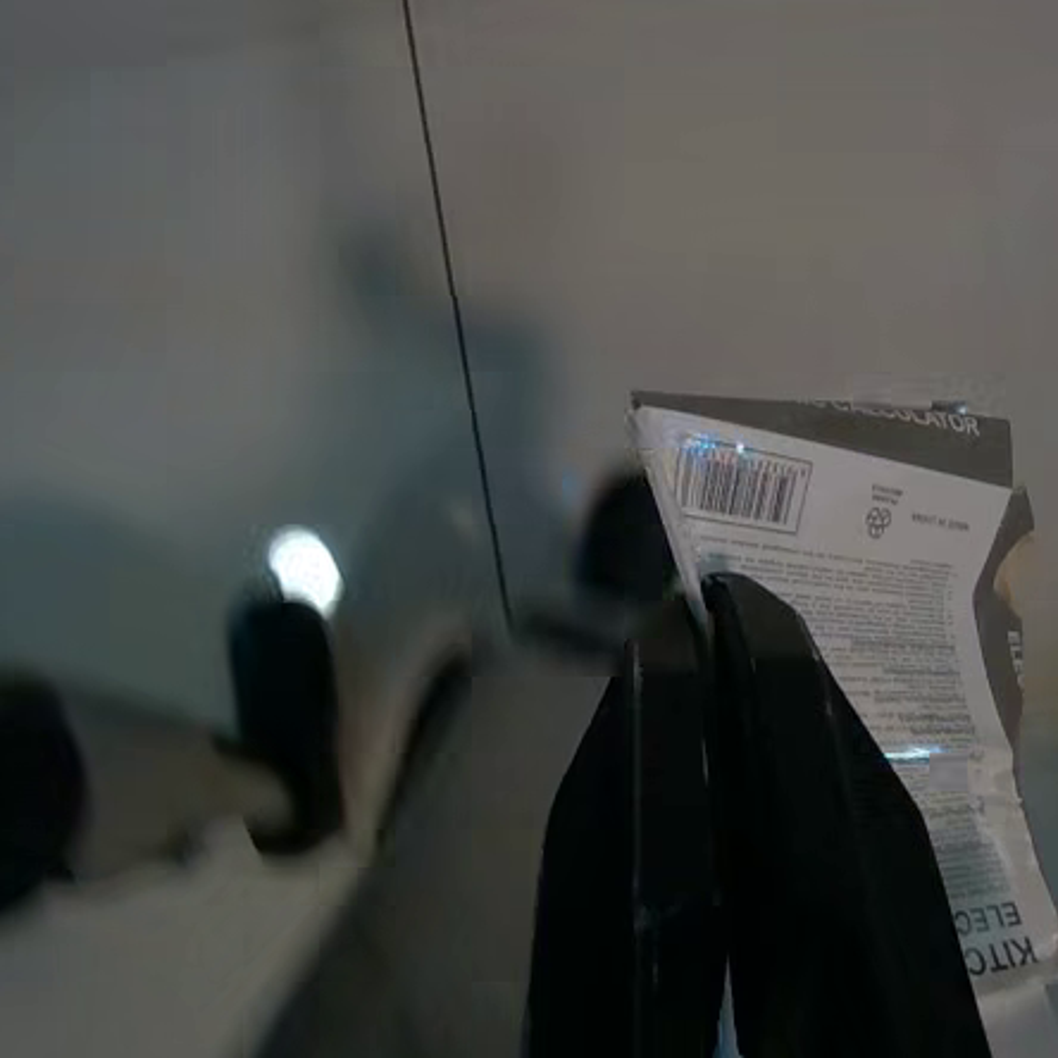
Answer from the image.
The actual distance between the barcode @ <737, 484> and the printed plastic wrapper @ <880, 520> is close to 1.0 in.
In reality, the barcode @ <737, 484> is 0.4 in wide.
